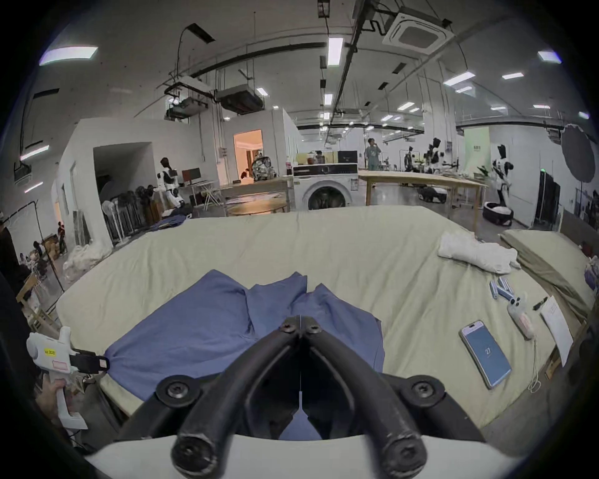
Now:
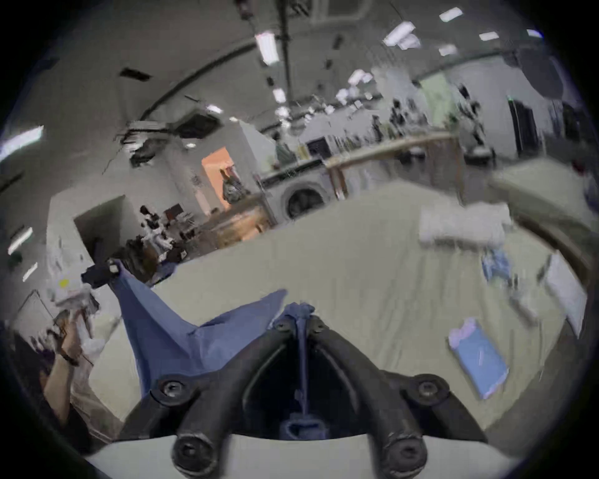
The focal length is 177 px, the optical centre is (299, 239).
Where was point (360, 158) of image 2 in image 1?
[391, 178]
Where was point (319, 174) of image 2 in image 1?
[349, 179]
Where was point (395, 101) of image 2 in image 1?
[435, 139]
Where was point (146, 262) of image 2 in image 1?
[149, 213]
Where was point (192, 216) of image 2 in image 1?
[208, 184]
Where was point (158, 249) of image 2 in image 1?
[165, 204]
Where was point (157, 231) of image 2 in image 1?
[170, 187]
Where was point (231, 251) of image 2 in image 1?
[249, 220]
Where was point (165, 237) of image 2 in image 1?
[176, 194]
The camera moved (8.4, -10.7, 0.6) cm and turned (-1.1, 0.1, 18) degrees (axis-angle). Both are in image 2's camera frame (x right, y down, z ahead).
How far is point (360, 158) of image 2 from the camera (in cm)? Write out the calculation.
Match in image 1: (391, 178)
Lens distortion: too large to triangulate
Estimated depth ≈ 140.3 cm
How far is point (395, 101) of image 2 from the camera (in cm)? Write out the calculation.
Match in image 1: (435, 139)
Lens distortion: too large to triangulate
Estimated depth ≈ 282.8 cm
